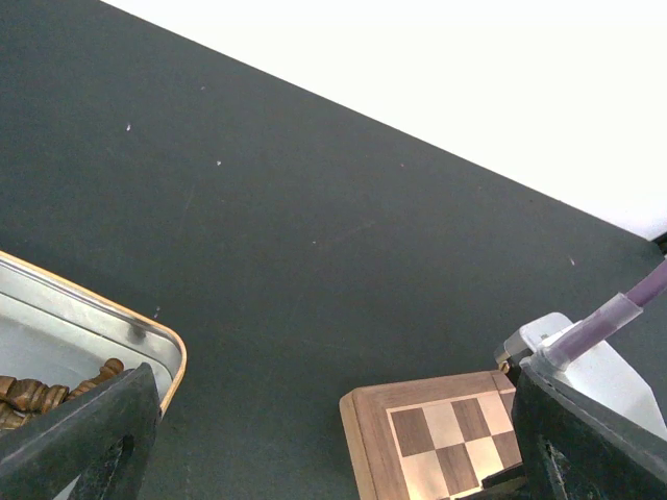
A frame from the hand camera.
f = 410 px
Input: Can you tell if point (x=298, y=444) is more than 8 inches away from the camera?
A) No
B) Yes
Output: B)
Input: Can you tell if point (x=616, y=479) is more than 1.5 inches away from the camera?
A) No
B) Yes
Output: B)
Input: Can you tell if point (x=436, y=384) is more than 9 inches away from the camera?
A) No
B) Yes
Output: B)
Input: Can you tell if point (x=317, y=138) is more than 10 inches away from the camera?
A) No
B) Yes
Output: B)
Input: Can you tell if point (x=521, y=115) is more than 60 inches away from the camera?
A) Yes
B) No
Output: B)
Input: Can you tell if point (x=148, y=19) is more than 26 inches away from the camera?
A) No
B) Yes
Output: A)
